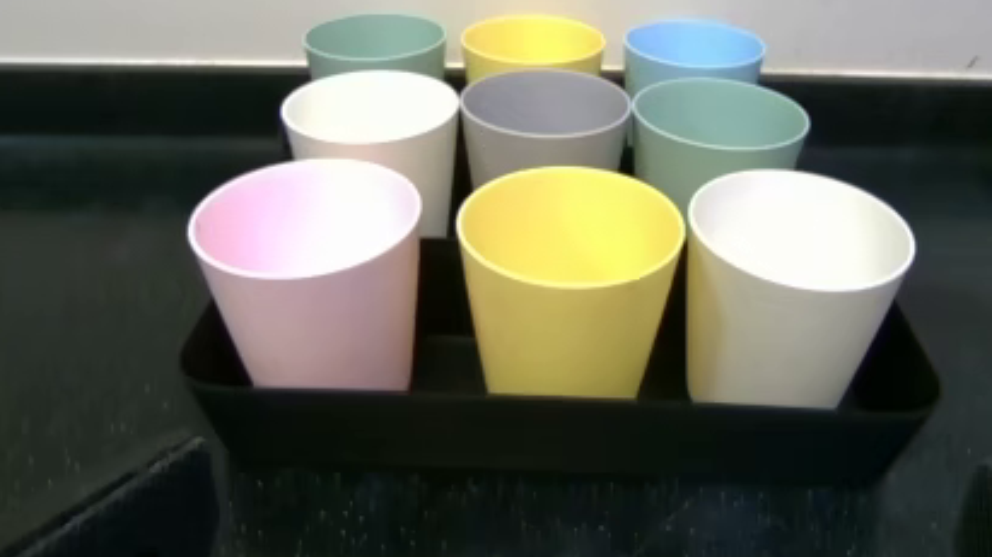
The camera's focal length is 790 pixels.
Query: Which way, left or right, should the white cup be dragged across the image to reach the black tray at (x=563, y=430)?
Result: Left
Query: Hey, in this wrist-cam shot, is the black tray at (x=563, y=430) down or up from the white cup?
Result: Down
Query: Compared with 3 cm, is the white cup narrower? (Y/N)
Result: N
